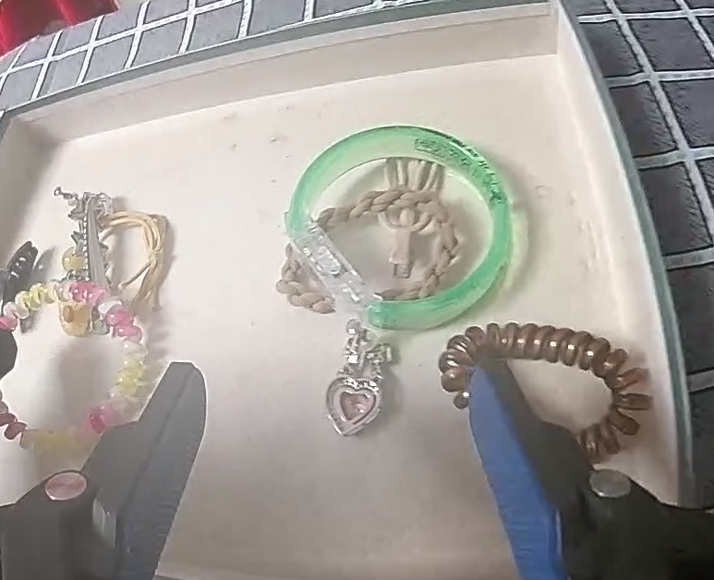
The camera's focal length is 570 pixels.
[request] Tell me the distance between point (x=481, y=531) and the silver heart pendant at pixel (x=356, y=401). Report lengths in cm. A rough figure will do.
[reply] 6 cm
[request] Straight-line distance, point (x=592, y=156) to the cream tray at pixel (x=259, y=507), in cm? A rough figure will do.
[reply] 16 cm
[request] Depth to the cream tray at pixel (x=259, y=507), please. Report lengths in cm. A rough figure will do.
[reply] 17 cm
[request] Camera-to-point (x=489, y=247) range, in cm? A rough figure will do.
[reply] 19 cm
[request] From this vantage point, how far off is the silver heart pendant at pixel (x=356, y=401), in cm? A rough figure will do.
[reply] 18 cm
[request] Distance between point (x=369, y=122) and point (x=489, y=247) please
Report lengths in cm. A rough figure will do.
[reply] 8 cm
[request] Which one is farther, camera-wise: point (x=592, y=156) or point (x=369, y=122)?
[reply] point (x=369, y=122)
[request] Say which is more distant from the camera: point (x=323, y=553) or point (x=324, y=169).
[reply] point (x=324, y=169)
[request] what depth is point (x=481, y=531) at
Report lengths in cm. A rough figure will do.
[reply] 15 cm
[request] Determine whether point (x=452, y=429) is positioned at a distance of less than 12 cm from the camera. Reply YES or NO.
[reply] NO
